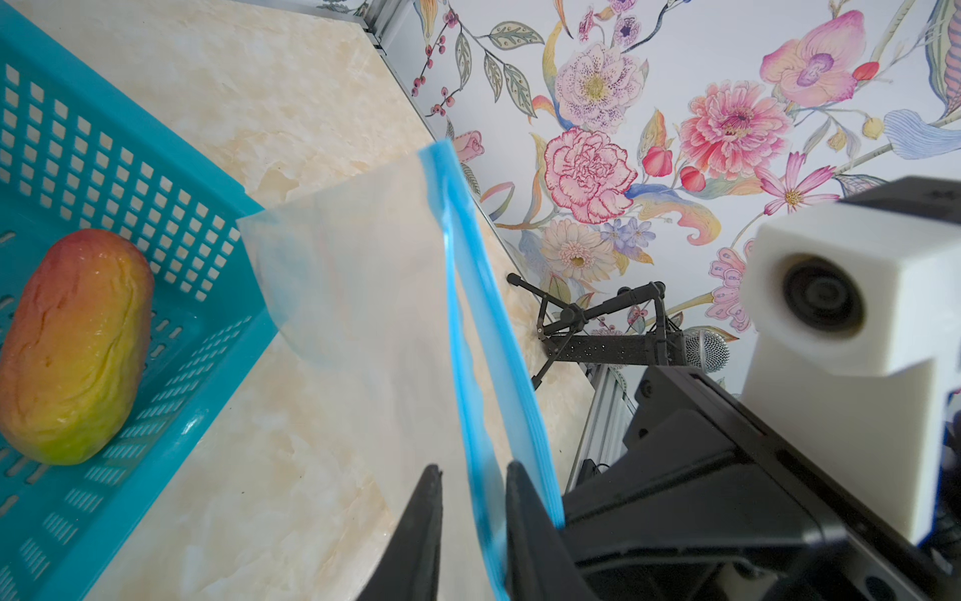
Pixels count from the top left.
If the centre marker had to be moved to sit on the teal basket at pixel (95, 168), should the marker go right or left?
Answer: Left
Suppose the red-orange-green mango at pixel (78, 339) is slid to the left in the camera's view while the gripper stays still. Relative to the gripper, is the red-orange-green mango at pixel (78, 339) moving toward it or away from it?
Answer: Away from it
